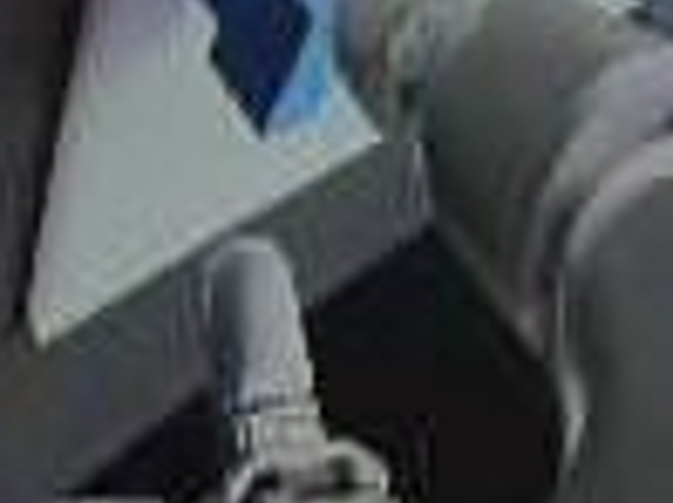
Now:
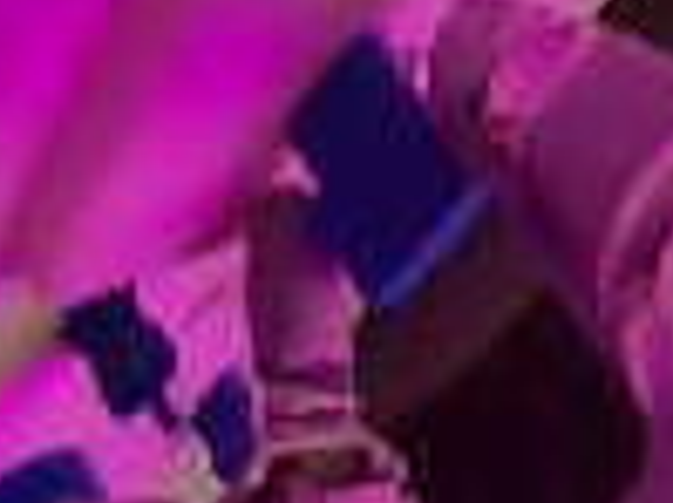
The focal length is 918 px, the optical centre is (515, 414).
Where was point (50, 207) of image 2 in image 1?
out of view
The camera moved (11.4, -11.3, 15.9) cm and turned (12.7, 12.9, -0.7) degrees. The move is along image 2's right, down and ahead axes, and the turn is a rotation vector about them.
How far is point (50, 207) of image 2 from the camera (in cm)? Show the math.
In image 1: out of view, so can't triangulate
Depth ≈ 10.4 cm
